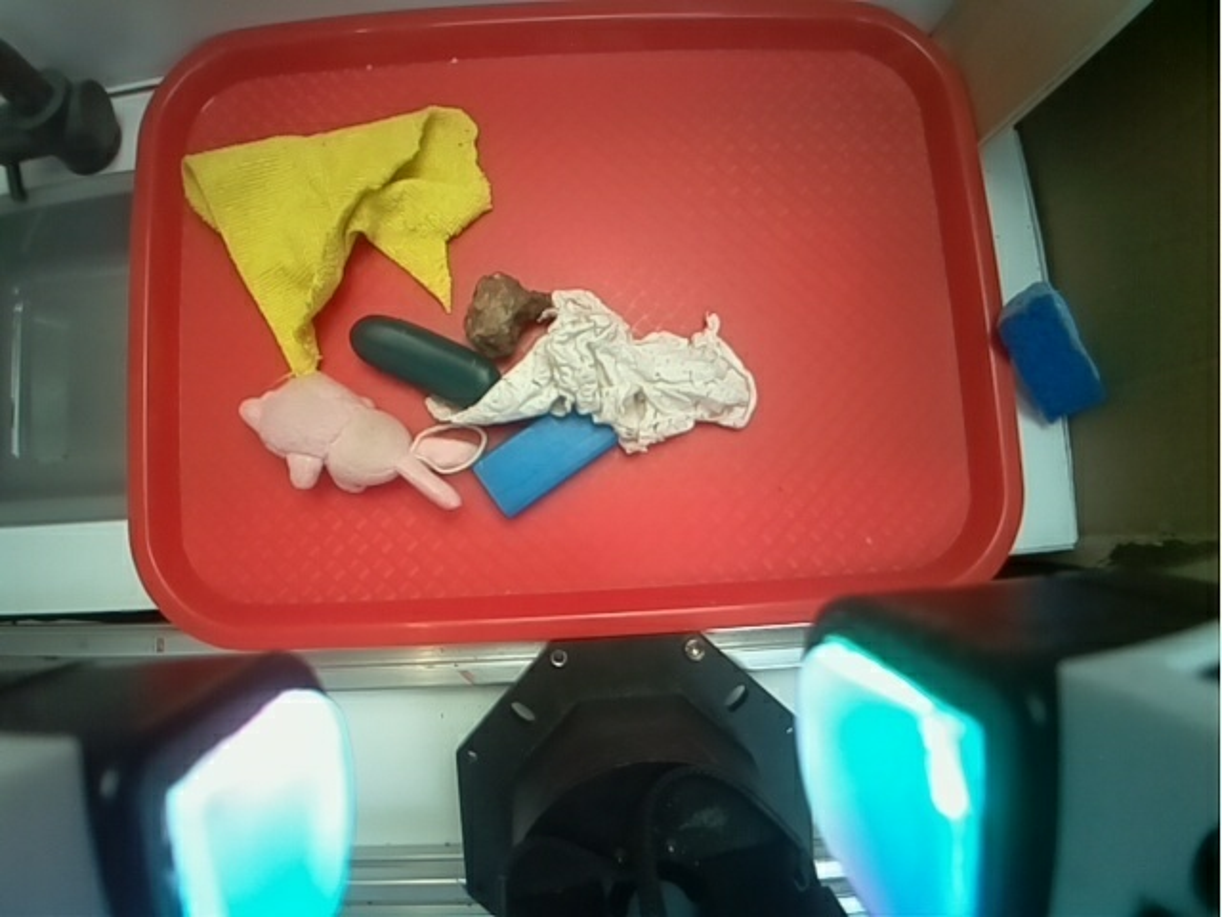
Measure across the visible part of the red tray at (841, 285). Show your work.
Actual size ≈ 39.8 cm
Opposite edges: (131, 341), (996, 298)
Size in the image = √((996 − 131)² + (341 − 298)²) = 866 px
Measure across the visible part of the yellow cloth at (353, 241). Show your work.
Actual size ≈ 11.6 cm
Opposite edges: (238, 267), (486, 212)
Size in the image = √((486 − 238)² + (267 − 212)²) = 254 px
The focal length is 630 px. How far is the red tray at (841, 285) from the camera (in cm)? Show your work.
Distance from the camera = focal length × actual size / size in the image = 630 × 39.8 / 866 = 29.0 cm
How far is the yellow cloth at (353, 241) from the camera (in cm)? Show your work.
Distance from the camera = focal length × actual size / size in the image = 630 × 11.6 / 254 = 28.8 cm
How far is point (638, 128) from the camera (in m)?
0.30
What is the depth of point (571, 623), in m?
0.27
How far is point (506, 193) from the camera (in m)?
0.29
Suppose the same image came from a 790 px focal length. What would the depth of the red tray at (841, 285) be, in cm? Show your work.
Distance from the camera = focal length × actual size / size in the image = 790 × 39.8 / 866 = 36.3 cm
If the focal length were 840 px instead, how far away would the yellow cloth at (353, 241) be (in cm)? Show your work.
Distance from the camera = focal length × actual size / size in the image = 840 × 11.6 / 254 = 38.4 cm
